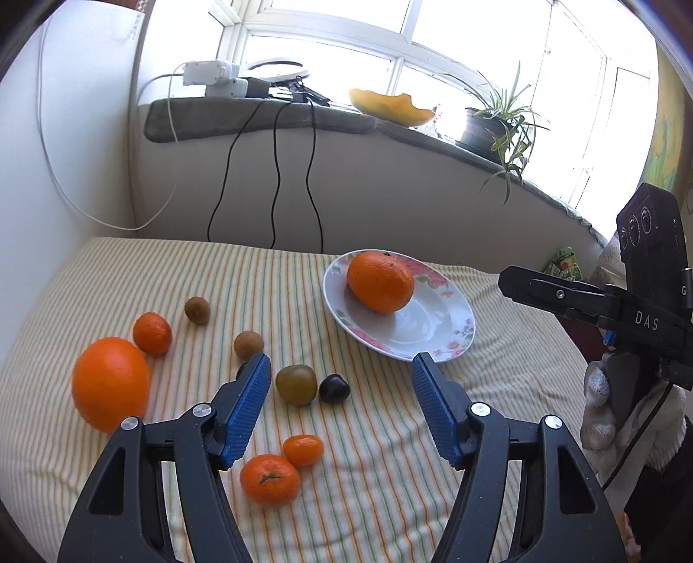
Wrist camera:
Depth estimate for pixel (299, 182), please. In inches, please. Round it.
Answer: 18 in
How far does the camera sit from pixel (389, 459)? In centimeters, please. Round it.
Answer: 17 cm
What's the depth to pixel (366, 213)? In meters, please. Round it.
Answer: 0.52 m
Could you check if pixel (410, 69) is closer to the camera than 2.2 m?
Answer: Yep
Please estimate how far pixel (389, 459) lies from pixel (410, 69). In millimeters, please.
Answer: 1385 mm
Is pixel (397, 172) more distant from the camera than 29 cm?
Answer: Yep
